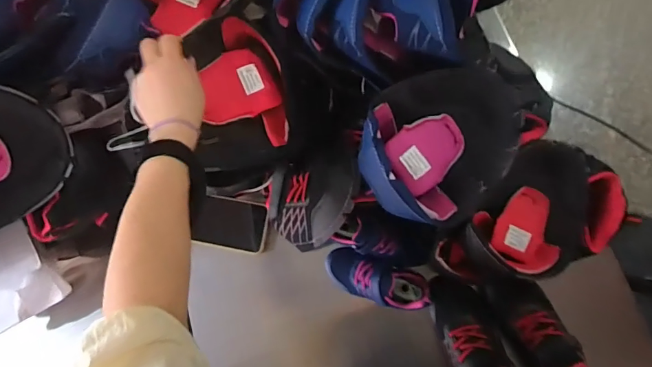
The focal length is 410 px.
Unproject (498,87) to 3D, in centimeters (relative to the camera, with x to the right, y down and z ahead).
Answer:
(20.0, -11.1, 47.6)

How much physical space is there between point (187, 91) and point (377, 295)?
0.34 meters

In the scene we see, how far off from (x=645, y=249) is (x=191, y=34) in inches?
56.01

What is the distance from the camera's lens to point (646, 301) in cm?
123.4

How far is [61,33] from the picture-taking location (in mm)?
443

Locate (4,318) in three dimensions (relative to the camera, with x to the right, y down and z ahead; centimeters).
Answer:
(-45.4, 19.1, 58.1)

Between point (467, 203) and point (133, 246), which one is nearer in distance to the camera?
point (133, 246)

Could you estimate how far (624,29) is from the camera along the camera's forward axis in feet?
4.52

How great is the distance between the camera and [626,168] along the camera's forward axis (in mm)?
1319

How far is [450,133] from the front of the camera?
1.613 feet

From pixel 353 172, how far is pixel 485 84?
7.27 inches

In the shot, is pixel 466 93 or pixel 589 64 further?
pixel 589 64

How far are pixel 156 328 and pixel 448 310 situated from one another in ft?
1.26

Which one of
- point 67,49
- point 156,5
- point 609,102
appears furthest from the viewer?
point 609,102

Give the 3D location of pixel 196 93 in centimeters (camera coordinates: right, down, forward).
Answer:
(-14.8, -10.3, 46.8)

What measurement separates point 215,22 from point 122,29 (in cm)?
10.8

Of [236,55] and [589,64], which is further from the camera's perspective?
[589,64]

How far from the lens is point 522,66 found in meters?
0.61

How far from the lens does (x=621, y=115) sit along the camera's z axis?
1.32 meters

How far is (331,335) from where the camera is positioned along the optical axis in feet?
2.42

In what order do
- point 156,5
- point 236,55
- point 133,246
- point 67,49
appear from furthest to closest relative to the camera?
1. point 156,5
2. point 236,55
3. point 67,49
4. point 133,246

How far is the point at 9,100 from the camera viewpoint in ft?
1.43

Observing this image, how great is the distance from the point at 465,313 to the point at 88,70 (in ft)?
1.83
